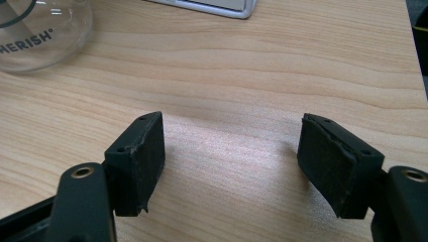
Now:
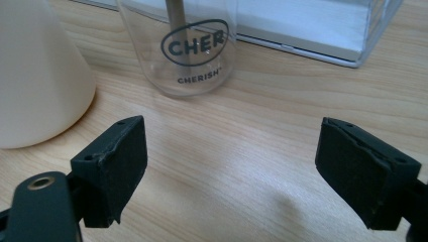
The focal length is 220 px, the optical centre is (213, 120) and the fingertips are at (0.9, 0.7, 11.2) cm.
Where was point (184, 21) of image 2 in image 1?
out of view
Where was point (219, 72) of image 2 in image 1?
[51, 35]
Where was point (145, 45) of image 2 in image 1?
out of view
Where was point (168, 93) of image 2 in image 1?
[6, 68]
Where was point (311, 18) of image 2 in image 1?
out of view
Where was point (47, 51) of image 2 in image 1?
out of view
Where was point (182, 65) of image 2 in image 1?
out of view
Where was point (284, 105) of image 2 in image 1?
[153, 71]
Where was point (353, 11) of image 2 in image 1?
out of view
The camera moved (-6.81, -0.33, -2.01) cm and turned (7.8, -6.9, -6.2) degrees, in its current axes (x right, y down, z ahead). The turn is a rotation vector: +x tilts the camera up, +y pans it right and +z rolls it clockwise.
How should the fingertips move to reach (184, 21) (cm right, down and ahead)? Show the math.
In image 1: out of view, so can't triangulate
Estimated depth ≈ 11.6 cm
Right of the camera = (x - centre x) × depth / focal length = (184 - 213) × 11.6 / 220 = -1.5 cm
Down from the camera = (y - centre y) × depth / focal length = (21 - 120) × 11.6 / 220 = -5.2 cm
From the fingertips = (right, down, depth) - fingertips = (-1.5, -5.2, 11.6) - (0.9, 0.7, 11.2) = (-2.4, -5.9, 0.4) cm
Between the fingers? no
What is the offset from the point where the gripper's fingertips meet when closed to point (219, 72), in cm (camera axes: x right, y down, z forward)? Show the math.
In image 1: (51, 35)
Lens distortion: small
Without the rotation = (51, 35) rotated by (-7.8, 6.9, 6.2) degrees = (102, 59)
Disparity in x = 102 - 219 = -117 px
Pixels from centre = 102 - 213 = -111 px
Depth = (focal length × move right - pixels from centre × move ahead) / disparity = (220 × (-6.81) - (-111) × (-2.01)) / (-117) = (-1498.2 - 223.11) / (-117) = -1721.31 / (-117) = 14.7 cm
Right of the camera = (x - centre x) × depth / focal length = (219 - 213) × 14.7 / 220 = 0.4 cm
Down from the camera = (y - centre y) × depth / focal length = (72 - 120) × 14.7 / 220 = -3.2 cm
From the fingertips = (right, down, depth) - fingertips = (0.4, -3.2, 14.7) - (0.9, 0.7, 11.2) = (-0.5, -3.9, 3.5) cm
Between the fingers? no
